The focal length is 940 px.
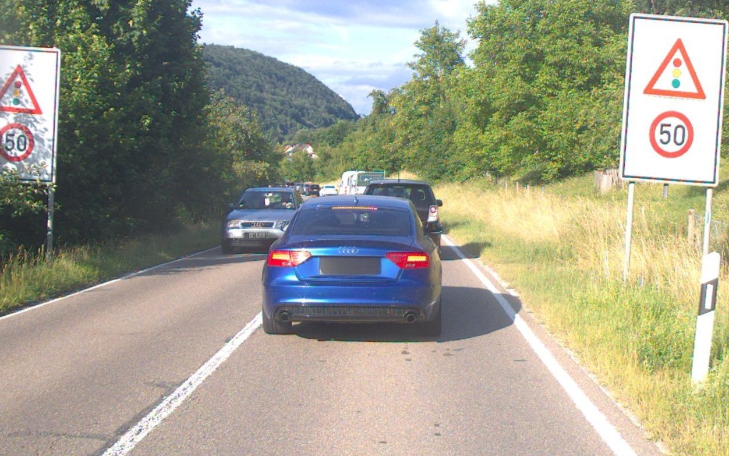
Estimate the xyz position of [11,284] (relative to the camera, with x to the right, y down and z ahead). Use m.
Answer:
(-4.57, 0.69, 12.61)

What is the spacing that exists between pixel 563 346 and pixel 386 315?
1772 mm

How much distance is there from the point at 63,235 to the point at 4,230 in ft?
5.48

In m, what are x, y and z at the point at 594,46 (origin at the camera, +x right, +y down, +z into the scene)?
(13.50, -10.15, 54.09)

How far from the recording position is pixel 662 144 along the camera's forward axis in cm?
1164

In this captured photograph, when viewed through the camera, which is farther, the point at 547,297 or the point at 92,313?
the point at 547,297

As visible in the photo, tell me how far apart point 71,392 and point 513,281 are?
9367 mm

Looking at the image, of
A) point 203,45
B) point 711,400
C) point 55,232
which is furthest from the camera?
point 203,45

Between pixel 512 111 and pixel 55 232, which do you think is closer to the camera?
pixel 55 232

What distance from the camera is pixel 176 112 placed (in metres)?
21.4

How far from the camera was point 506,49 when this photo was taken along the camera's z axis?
157 ft

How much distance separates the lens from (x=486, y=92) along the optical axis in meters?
47.6

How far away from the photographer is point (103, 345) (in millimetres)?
8917

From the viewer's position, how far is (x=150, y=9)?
2144cm

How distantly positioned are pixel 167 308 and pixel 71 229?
7.95m

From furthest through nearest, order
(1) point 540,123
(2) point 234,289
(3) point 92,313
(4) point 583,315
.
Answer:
(1) point 540,123, (2) point 234,289, (3) point 92,313, (4) point 583,315

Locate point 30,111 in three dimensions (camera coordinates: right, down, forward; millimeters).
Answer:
(-5164, -1725, 14919)

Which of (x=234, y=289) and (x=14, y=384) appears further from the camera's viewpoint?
(x=234, y=289)

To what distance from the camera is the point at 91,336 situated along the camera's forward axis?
31.7 ft

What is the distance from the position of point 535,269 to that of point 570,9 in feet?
112

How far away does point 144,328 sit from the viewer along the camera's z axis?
9944 millimetres

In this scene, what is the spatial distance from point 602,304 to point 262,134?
40024 millimetres

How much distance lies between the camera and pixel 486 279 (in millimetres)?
15548
